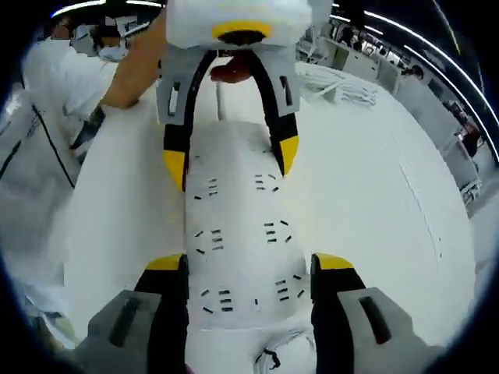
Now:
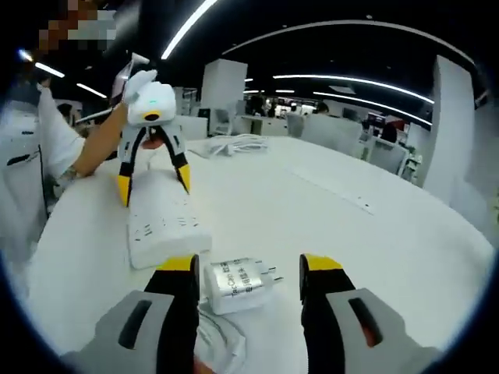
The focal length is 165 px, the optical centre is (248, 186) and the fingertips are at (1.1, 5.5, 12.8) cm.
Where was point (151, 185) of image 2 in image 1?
[224, 155]
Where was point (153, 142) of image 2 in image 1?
[232, 71]
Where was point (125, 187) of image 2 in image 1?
[177, 165]
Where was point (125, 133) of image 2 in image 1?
[166, 64]
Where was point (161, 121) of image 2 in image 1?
[263, 44]
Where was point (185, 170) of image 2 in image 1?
[291, 145]
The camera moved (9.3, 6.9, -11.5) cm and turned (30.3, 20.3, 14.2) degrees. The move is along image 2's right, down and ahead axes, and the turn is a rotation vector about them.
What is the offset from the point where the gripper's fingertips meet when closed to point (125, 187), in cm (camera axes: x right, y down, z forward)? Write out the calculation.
Match in image 1: (177, 165)
Lens distortion: noticeable, but triangulation still works here
Without the rotation = (177, 165) rotated by (-30.3, -20.3, -14.2) degrees = (82, 301)
Shift in y = 301 − 187 = 114 px
Pixels from centre = 301 − 186 = 115 px
Depth = (focal length × move down − pixels from centre × move ahead) / shift = (165 × 6.9 − 115 × (-11.5)) / 114 = (1138.5 − (-1322.5)) / 114 = 2461 / 114 = 21.6 cm
Right of the camera ≈ -20.3 cm
Down from the camera ≈ 0.2 cm
From the fingertips = (right, down, depth) − fingertips = (-20.3, 0.2, 21.6) − (1.1, 5.5, 12.8) = (-21.4, -5.3, 8.8) cm
If I closed now, would that point be between the fingertips? no
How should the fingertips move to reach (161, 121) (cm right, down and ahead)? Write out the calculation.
Match in image 1: (263, 44)
Lens distortion: noticeable, but triangulation still works here
Without the rotation = (263, 44) rotated by (-30.3, -20.3, -14.2) degrees = (187, 159)
Shift in y = 159 − 121 = 38 px
Pixels from centre = 159 − 186 = -27 px
Depth = (focal length × move down − pixels from centre × move ahead) / shift = (165 × 6.9 − (-27) × (-11.5)) / 38 = (1138.5 − 310.5) / 38 = 828 / 38 = 21.8 cm
Right of the camera ≈ -13.6 cm
Down from the camera ≈ -10.2 cm
From the fingertips = (right, down, depth) − fingertips = (-13.6, -10.2, 21.8) − (1.1, 5.5, 12.8) = (-14.7, -15.7, 9.0) cm
If I closed now, would that point be between the fingertips? no
